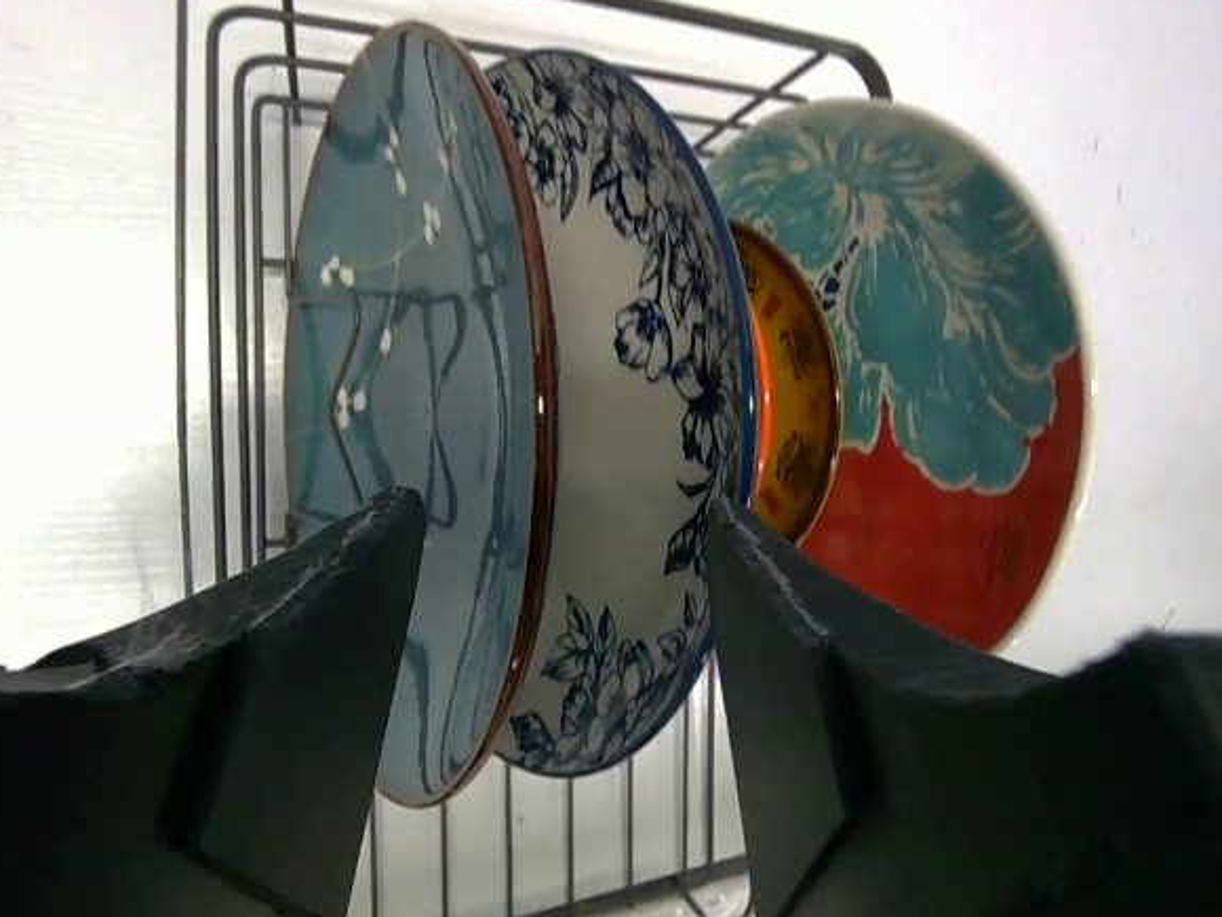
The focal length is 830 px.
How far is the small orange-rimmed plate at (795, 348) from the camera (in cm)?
28.8
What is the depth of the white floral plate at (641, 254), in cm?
20.8
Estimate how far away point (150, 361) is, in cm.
31.6
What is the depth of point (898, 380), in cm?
28.0
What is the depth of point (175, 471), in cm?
31.9
